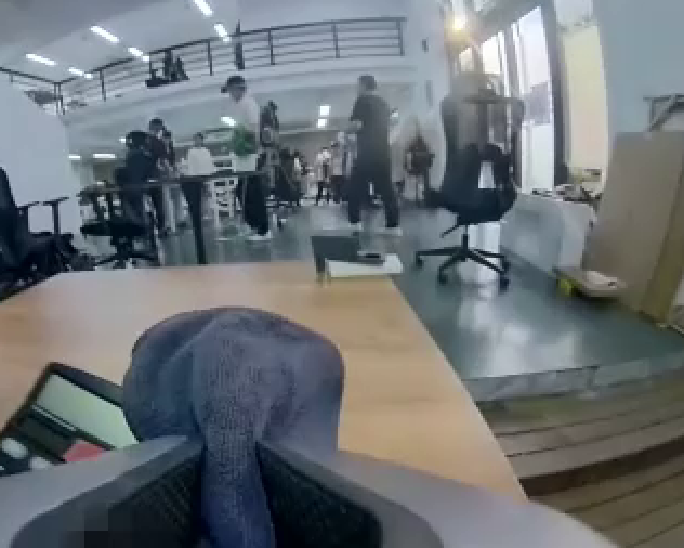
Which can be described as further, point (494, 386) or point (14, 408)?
point (494, 386)

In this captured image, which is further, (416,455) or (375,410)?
(375,410)

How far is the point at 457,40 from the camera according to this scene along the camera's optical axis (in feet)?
14.508

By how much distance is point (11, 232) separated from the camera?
1300mm

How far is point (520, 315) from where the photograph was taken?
1669mm

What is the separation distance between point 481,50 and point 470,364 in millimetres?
4494

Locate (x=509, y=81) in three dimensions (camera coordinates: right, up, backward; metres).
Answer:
(2.107, 2.226, -3.599)

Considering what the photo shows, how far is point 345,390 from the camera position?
14.37 inches

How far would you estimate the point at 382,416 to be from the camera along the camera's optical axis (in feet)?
1.075

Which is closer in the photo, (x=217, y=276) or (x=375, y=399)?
(x=375, y=399)

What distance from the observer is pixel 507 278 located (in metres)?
2.085

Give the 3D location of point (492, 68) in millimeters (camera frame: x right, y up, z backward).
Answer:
(2057, 2565, -3859)

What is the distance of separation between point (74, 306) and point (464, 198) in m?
1.990

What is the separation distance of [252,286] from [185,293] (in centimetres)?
15.2

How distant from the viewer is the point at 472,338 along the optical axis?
1464 mm

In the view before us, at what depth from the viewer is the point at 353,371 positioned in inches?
15.89

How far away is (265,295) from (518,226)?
8.448 ft

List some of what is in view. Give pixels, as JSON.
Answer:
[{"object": "calculator", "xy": [59, 423]}, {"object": "cloth", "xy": [232, 395]}]
